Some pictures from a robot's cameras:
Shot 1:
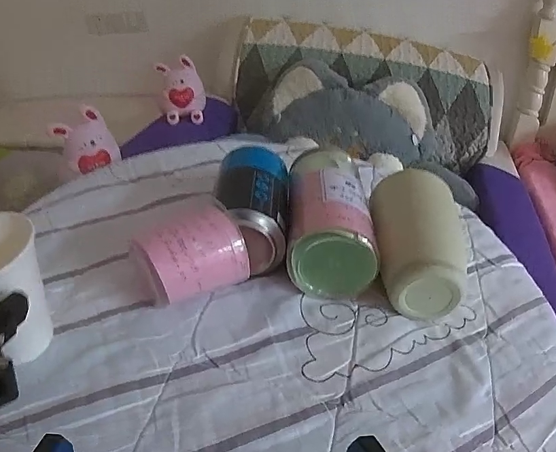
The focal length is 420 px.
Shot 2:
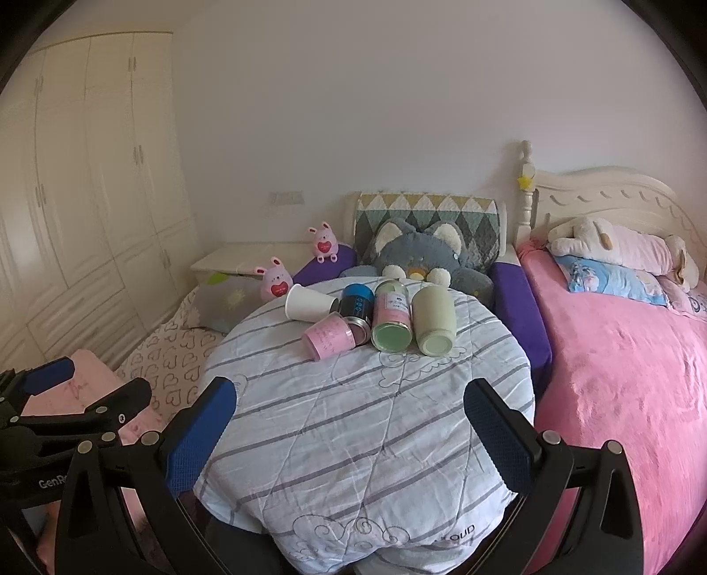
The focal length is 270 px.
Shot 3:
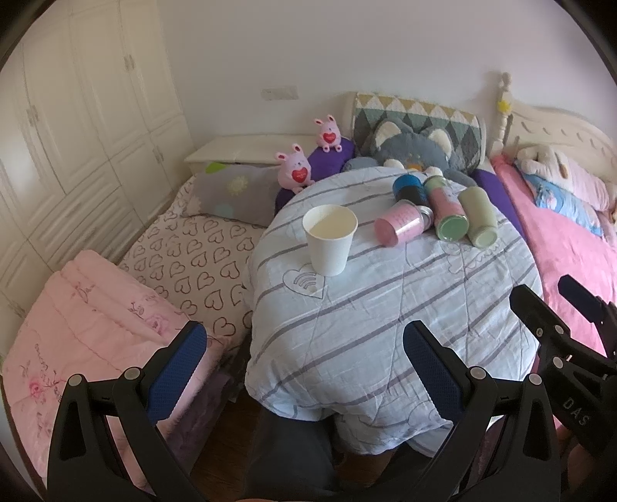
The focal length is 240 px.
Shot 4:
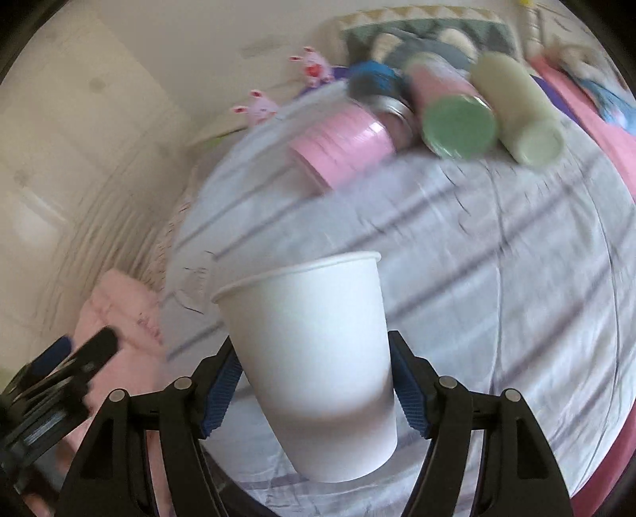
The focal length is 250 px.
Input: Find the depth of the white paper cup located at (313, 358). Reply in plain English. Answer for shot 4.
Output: Somewhere near 7.4 cm.
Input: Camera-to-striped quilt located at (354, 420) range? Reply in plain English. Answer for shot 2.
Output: That's 33.9 cm.
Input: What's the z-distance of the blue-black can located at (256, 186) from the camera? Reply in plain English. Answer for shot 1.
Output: Roughly 32.7 cm.
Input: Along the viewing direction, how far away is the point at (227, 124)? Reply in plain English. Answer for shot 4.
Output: 114.3 cm from the camera.
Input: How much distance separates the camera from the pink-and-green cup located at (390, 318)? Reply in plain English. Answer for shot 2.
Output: It's 42.3 cm away.
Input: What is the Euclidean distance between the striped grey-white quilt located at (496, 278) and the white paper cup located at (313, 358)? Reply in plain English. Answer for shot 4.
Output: approx 12.1 cm
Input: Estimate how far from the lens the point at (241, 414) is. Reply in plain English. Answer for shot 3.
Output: About 80.9 cm from the camera.
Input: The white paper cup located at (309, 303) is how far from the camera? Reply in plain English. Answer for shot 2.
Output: 50.6 cm or so.
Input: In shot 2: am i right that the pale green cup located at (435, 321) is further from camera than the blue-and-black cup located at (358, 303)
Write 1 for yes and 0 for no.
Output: 0
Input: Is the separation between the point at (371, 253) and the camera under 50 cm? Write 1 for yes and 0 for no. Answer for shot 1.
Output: 1
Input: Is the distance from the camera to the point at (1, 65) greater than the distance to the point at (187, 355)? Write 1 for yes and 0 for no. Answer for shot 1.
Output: 1
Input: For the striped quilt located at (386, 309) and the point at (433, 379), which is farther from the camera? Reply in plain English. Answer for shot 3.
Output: I'd go with the striped quilt located at (386, 309).
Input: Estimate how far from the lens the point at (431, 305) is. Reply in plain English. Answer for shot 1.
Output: That's 29.4 cm.
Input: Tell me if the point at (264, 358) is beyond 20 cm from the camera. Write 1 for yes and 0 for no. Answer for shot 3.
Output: 1
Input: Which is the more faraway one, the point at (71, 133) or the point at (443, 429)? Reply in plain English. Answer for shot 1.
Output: The point at (71, 133) is more distant.
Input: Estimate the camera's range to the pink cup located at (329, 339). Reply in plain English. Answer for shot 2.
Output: Roughly 42.4 cm from the viewpoint.
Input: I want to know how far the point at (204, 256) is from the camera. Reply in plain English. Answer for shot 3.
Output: Roughly 102.0 cm.
